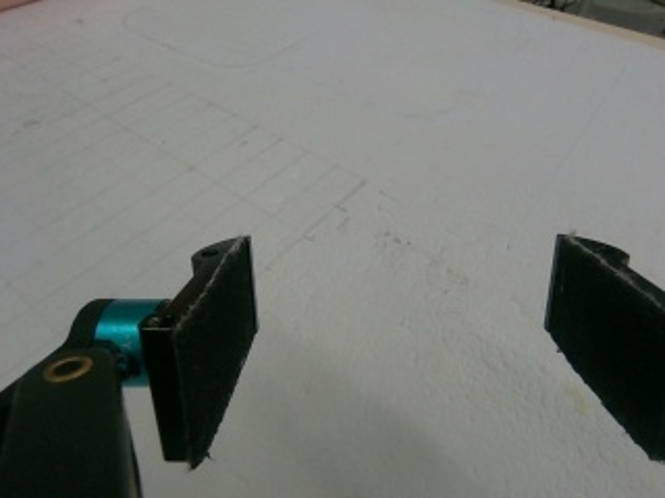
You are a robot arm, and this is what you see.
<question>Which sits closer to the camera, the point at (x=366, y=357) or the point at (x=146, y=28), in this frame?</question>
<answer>the point at (x=366, y=357)</answer>
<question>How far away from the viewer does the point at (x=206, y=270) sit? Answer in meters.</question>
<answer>0.085 meters</answer>
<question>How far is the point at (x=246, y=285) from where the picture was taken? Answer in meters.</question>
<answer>0.101 meters</answer>
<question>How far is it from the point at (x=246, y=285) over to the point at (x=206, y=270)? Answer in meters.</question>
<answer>0.017 meters</answer>
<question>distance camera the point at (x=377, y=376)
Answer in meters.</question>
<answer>0.160 meters</answer>
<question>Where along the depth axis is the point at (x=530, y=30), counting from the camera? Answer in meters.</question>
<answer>0.348 meters</answer>
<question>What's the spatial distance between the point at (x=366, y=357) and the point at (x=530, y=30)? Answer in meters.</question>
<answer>0.316 meters</answer>
